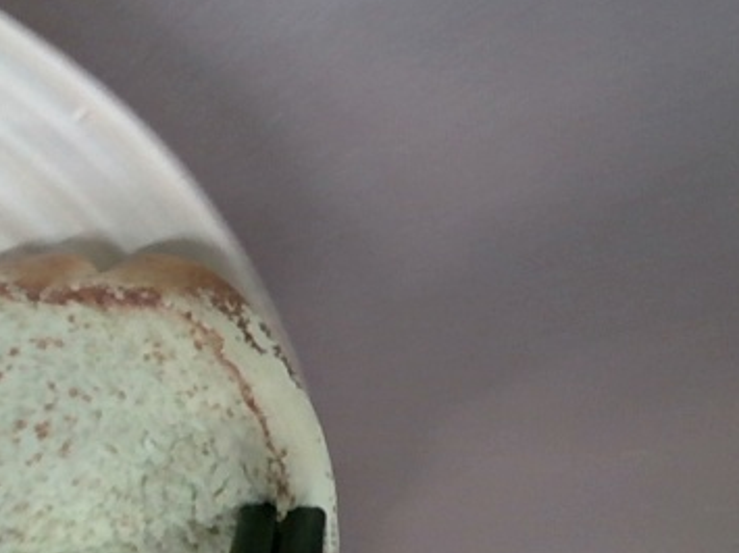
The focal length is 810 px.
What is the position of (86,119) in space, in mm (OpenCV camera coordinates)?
(-54, -30, 150)

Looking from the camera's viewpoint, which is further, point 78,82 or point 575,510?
point 575,510

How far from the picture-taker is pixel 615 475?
24.2 centimetres

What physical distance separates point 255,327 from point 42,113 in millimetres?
56

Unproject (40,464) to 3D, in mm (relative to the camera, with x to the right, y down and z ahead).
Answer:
(-63, 36, 151)

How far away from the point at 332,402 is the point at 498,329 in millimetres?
50

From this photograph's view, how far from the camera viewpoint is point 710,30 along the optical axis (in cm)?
20.8

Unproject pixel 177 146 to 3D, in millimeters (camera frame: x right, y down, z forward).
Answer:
(-48, -33, 200)

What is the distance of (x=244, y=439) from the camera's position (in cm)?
15.3

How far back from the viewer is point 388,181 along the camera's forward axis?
0.212m

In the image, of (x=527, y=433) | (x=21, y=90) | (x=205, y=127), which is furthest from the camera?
(x=527, y=433)

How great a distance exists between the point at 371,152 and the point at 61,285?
9.2 cm

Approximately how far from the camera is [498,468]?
235 mm

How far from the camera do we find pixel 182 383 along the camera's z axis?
0.151m

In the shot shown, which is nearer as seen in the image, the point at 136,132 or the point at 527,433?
the point at 136,132

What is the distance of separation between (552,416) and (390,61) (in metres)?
0.110

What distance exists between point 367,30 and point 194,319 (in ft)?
0.310

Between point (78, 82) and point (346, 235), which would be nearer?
point (78, 82)

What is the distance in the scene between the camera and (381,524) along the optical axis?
23.1cm

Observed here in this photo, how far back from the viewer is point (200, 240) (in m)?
0.163

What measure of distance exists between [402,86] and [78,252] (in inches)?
3.71

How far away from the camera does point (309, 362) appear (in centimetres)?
21.7

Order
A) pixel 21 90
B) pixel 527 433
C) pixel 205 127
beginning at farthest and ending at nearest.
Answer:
pixel 527 433 → pixel 205 127 → pixel 21 90
